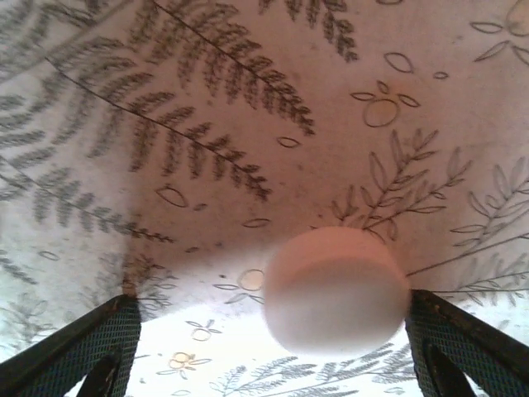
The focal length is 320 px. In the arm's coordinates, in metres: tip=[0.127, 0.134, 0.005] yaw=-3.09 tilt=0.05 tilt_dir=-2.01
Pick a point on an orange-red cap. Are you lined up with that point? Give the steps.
Orange-red cap: at (335, 289)
Going straight down, the gripper lands at: (272, 309)
Error right in the image ≈ 0.016 m
Error up in the image ≈ 0.015 m
Image right, in the arm's axes = (cos(yaw), sin(yaw)) = (cos(-3.09), sin(-3.09)) = (-0.999, -0.052)
Image up, in the arm's axes = (-sin(yaw), cos(yaw)) = (0.052, -0.999)
Move = error right × image right + error up × image up = 0.016 × (-0.999, -0.052) + 0.015 × (0.052, -0.999) = (-0.015, -0.016) m
Goal = tip + move = (0.127, 0.134) + (-0.015, -0.016) = (0.112, 0.118) m
Length of the move = √((-0.015)² + (-0.016)²) = 0.022 m
Lined up (within 0.02 m)? 0.022 ≥ 0.02, so no
